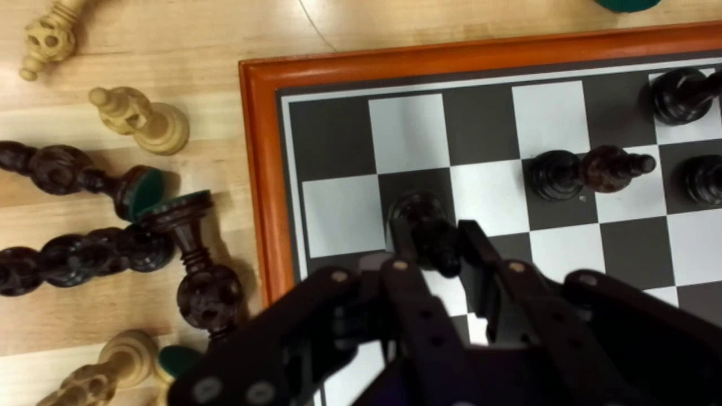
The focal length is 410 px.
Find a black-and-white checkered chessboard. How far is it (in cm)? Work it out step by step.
Location: (442, 134)
Endpoints: (287, 188), (681, 188)
Apparent size = 681 − 287 = 394 px
Real size ≈ 21.5 cm
Distance = focal length × real size ÷ apparent size = 410 × 21.5 ÷ 394 = 22.4 cm
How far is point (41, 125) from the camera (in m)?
0.225
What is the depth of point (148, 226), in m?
0.199
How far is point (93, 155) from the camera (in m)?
0.226
